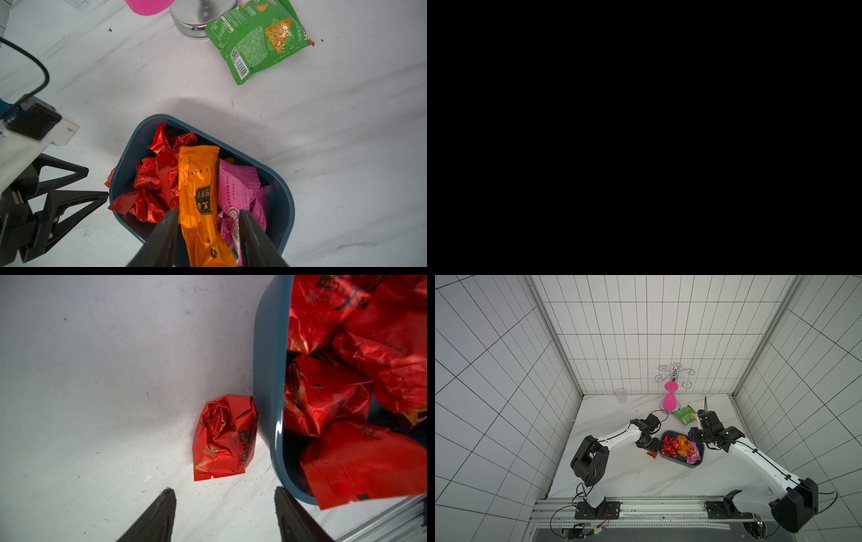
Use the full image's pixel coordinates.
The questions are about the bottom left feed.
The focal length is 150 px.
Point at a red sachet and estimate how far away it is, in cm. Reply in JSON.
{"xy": [224, 436], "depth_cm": 10.9}
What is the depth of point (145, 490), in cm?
14.6
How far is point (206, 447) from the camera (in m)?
0.114
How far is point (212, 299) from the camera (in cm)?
11.2
